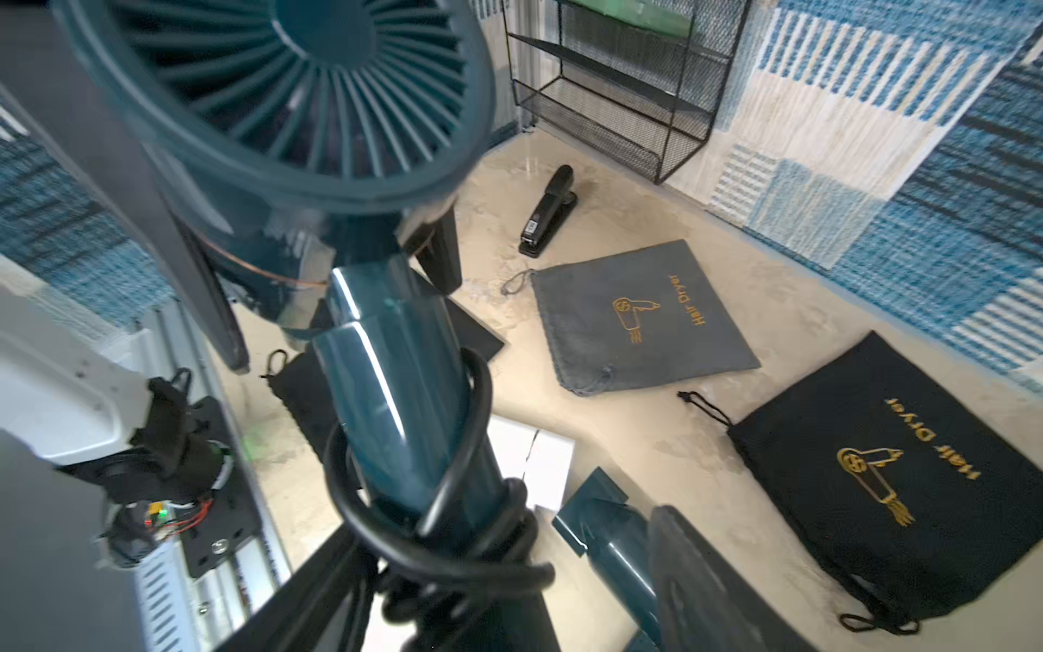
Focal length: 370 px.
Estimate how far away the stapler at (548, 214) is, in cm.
61.3
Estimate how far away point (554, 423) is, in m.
0.445
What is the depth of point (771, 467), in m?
0.392
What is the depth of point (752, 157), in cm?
54.6
